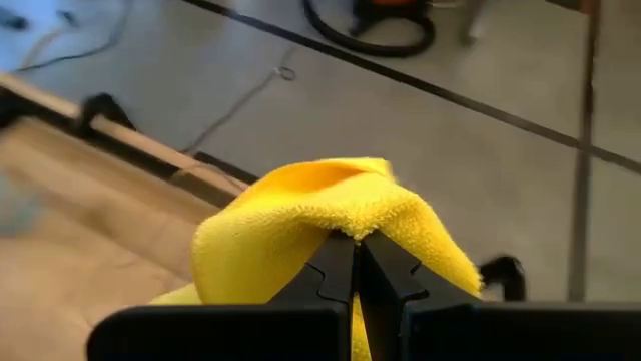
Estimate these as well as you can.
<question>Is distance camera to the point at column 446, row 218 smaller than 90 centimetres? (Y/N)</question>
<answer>N</answer>
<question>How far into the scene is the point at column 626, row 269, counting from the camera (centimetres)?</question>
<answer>137.3 centimetres</answer>
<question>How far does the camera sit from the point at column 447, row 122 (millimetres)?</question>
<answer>1686 millimetres</answer>
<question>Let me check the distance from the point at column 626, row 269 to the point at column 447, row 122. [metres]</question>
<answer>0.993 metres</answer>
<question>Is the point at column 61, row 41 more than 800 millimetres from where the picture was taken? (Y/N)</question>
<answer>Y</answer>
